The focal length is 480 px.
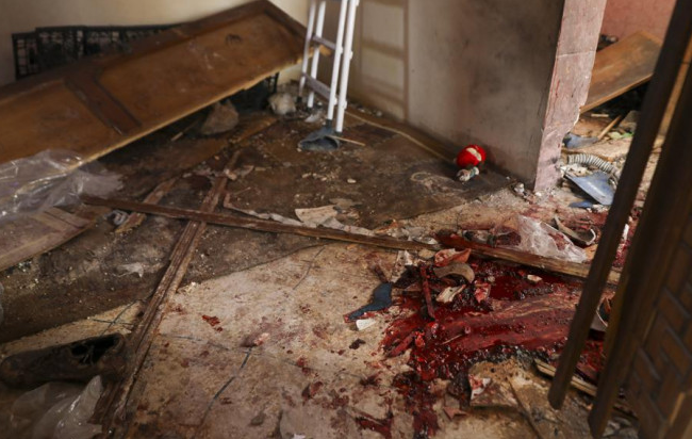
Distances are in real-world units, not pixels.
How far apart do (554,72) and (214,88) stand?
110 inches

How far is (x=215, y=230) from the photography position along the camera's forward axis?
319 cm

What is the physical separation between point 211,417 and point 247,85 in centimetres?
323

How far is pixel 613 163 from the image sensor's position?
3921 millimetres

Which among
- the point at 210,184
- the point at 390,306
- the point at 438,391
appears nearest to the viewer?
the point at 438,391

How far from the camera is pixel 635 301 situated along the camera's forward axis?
1.46m

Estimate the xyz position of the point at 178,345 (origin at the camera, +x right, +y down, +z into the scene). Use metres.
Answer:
(-0.79, 0.60, 2.28)

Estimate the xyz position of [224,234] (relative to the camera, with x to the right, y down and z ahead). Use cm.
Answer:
(-79, 10, 315)

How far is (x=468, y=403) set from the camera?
195 cm

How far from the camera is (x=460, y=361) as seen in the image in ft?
6.99

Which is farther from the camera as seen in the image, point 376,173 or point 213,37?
point 213,37

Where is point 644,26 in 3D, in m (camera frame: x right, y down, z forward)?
(3.26, -2.11, 5.25)

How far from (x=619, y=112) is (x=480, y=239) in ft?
9.57

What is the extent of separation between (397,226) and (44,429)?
215 centimetres

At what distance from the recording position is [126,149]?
4.28 meters

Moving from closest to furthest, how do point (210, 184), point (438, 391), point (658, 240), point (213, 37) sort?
point (658, 240) < point (438, 391) < point (210, 184) < point (213, 37)

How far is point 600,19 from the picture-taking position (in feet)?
10.3

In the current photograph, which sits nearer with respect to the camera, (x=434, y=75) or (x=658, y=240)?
(x=658, y=240)

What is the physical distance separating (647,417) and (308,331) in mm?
1441

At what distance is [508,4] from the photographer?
3.27m

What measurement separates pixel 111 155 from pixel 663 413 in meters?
4.22

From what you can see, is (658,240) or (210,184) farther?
(210,184)

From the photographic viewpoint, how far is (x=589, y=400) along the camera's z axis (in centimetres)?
192
